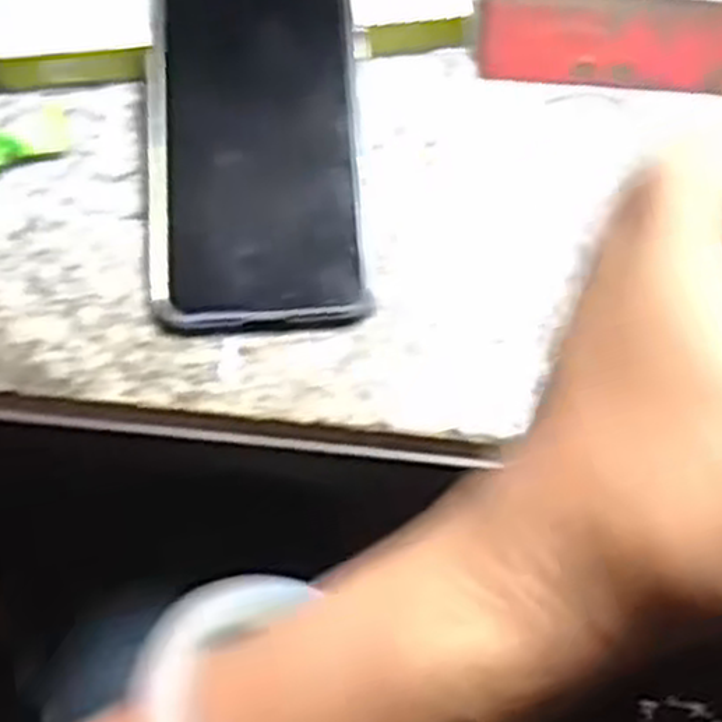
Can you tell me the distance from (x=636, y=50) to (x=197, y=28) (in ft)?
0.545

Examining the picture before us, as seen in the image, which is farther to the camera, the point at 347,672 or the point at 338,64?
the point at 338,64

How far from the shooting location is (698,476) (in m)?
0.157

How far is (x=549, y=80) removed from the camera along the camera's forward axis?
16.36 inches

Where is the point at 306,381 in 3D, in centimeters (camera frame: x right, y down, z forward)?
(-1.8, 0.7, 37.1)

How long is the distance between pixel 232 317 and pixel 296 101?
8.4 cm

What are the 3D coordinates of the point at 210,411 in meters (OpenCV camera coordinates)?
(-0.050, 0.016, 0.369)

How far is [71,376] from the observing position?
0.374 metres

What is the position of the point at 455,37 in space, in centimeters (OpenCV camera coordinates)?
(3.8, -12.9, 42.8)

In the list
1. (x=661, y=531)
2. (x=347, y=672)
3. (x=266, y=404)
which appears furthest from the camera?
(x=266, y=404)

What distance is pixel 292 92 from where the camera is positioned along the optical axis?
394mm

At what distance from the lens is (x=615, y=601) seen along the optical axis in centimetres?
16.5

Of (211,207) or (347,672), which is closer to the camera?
(347,672)

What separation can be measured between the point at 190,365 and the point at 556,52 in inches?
7.35

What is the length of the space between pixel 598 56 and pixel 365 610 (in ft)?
0.964

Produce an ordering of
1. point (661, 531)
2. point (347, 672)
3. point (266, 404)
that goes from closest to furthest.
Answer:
point (661, 531)
point (347, 672)
point (266, 404)

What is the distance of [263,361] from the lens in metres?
0.375

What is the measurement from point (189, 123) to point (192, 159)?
14 millimetres

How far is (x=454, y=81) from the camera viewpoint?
1.396 feet

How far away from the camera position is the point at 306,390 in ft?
1.214

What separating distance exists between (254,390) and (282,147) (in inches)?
3.44

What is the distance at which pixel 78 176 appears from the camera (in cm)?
40.7

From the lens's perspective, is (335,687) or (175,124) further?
(175,124)
